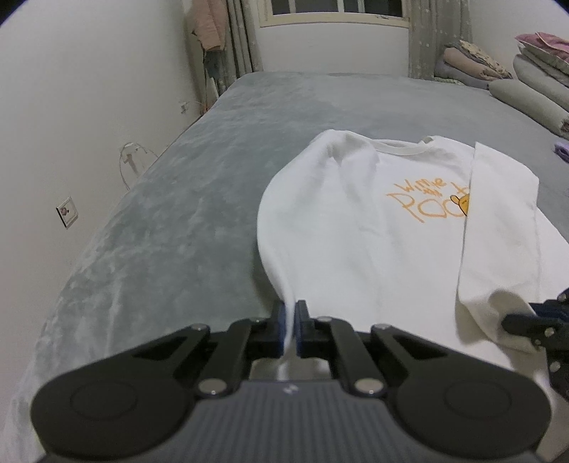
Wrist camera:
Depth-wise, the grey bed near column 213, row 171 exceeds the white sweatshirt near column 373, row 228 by 5.1 inches.
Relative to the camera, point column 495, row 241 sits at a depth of 7.9 inches.
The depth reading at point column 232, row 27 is 63.0 inches.
